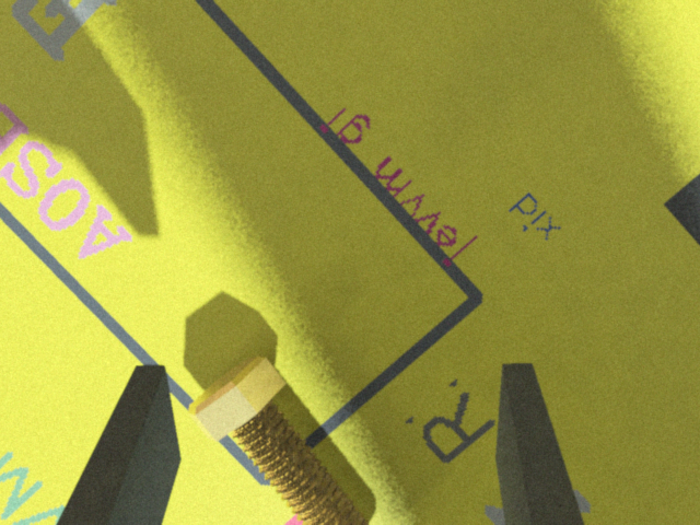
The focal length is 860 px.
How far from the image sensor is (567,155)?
0.177m

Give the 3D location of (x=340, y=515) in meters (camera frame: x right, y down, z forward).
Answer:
(-0.002, 0.054, 0.183)

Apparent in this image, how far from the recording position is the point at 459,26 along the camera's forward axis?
6.85 inches

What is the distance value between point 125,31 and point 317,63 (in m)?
0.041

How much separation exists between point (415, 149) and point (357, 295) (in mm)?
34

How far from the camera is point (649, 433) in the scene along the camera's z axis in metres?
0.186

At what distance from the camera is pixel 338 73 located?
178mm

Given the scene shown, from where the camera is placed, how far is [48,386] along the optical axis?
198 millimetres

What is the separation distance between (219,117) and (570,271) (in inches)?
3.20

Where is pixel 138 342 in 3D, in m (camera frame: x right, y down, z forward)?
(-0.048, 0.018, 0.194)

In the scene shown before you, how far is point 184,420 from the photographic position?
196 mm

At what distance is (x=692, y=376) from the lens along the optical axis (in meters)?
0.183

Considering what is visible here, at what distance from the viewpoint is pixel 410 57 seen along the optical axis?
17.6 cm

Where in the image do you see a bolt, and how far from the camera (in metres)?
(272, 442), 0.180 metres
